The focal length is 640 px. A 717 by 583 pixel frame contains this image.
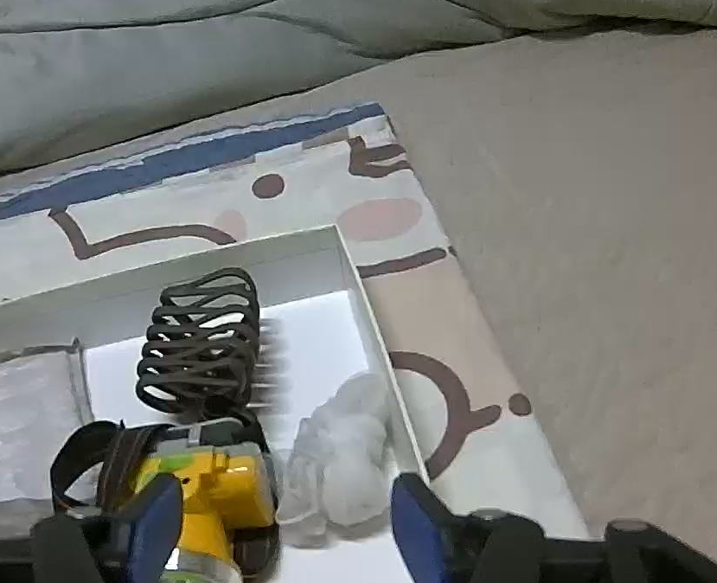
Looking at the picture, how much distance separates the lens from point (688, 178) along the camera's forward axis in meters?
0.46

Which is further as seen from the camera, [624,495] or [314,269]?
[314,269]

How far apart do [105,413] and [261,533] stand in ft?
0.43

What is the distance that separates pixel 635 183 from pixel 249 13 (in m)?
0.42

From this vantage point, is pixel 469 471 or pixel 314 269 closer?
pixel 469 471

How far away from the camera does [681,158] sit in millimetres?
486

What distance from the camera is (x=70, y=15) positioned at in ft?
2.03

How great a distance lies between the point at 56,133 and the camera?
610mm

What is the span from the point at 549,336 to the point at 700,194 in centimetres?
20.5

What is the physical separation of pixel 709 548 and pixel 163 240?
0.40 m

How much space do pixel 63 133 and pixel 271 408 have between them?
17.40 inches

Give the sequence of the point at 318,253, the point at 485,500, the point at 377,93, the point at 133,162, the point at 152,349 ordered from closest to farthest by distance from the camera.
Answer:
1. the point at 485,500
2. the point at 152,349
3. the point at 318,253
4. the point at 133,162
5. the point at 377,93

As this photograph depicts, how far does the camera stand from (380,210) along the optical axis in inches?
17.49

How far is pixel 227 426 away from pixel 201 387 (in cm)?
3.8

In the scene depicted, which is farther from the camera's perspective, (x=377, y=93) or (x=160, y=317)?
(x=377, y=93)

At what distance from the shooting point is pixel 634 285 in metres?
0.39

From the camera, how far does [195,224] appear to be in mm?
465

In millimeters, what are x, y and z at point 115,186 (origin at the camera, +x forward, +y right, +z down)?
(512, -203, -91)

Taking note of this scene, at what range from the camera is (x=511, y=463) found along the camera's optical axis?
0.28m

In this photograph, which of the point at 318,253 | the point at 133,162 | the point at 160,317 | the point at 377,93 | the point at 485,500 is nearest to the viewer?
the point at 485,500

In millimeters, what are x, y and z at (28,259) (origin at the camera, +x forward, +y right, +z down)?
(451, -253, -27)

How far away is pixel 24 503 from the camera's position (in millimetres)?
274

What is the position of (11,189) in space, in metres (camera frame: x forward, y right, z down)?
(0.573, -0.343, -0.106)
